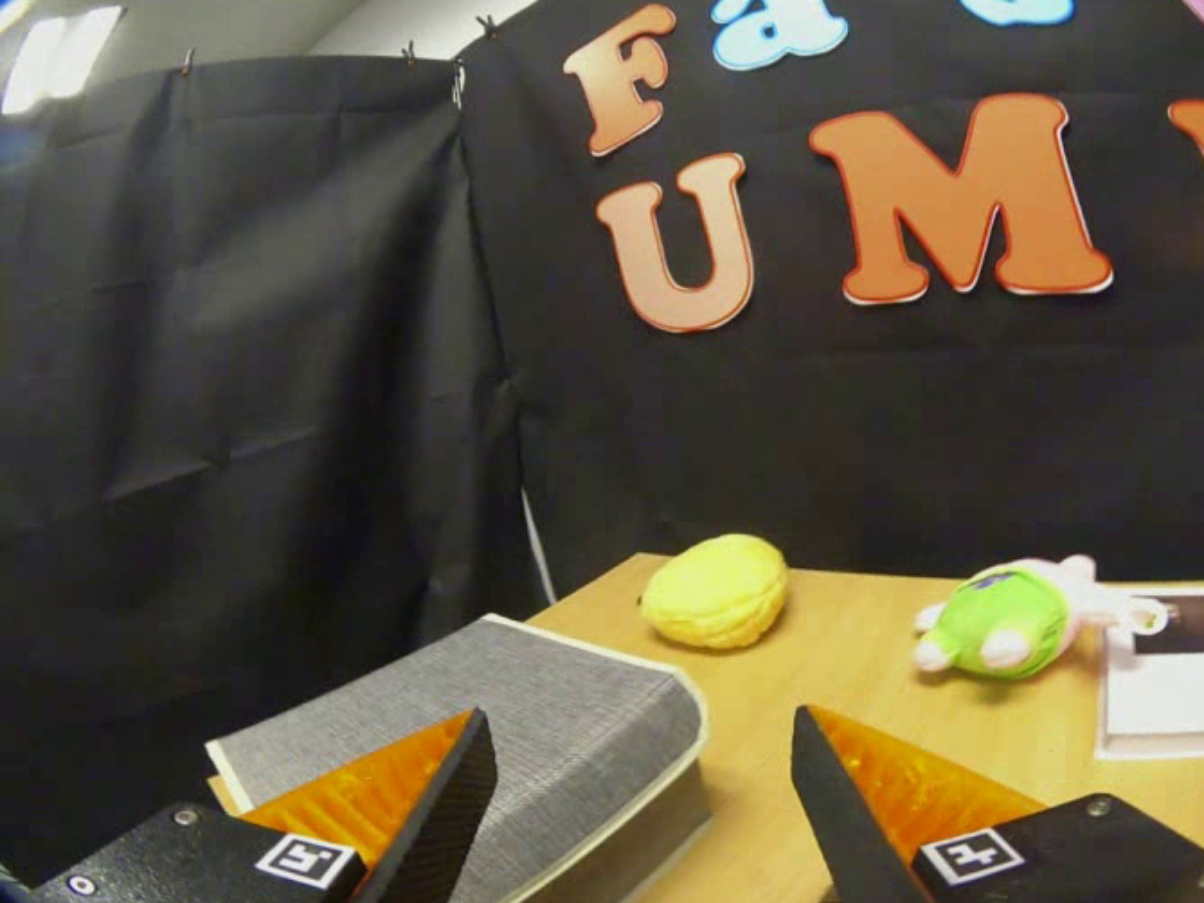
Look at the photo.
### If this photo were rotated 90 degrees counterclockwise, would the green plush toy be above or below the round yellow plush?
above

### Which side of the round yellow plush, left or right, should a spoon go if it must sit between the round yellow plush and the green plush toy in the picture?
right

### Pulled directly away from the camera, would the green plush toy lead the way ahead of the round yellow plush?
no

